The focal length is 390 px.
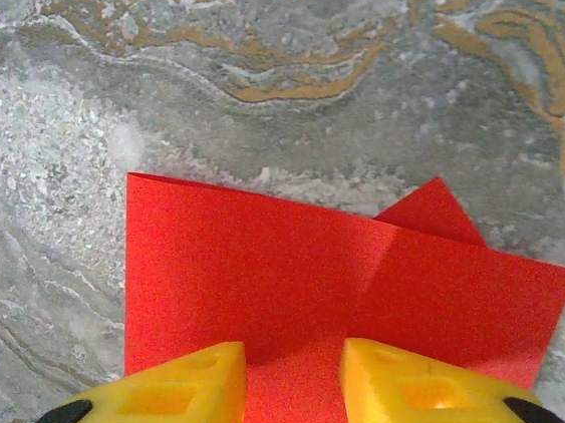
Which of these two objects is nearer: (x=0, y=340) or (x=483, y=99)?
(x=483, y=99)

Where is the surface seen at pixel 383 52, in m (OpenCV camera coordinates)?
(0.019, -0.030, 0.074)

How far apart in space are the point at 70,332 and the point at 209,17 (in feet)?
0.35

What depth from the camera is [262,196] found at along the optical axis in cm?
8.9

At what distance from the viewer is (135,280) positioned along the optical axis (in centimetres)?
10.6

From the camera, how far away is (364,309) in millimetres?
86

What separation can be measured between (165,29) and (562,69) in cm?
8.1

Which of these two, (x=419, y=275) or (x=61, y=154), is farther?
(x=61, y=154)

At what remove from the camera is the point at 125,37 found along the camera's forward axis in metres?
0.09

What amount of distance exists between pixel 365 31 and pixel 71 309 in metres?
0.12

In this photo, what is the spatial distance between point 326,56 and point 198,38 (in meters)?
0.03

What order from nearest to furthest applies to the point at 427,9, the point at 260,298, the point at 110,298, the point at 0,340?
the point at 427,9
the point at 260,298
the point at 110,298
the point at 0,340

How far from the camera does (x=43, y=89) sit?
0.354 feet

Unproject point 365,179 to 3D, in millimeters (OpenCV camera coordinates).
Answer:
(17, -7, 81)

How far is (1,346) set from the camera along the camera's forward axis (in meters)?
0.14

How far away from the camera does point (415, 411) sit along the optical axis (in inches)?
2.35

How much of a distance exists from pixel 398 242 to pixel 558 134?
3.4cm

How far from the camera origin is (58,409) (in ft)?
0.21

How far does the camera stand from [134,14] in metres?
0.09

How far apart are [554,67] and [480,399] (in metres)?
0.06

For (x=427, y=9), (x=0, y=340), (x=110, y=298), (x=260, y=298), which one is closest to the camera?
(x=427, y=9)

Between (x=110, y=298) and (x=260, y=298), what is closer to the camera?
(x=260, y=298)

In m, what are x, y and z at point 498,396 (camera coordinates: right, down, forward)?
(0.035, 0.030, 0.063)
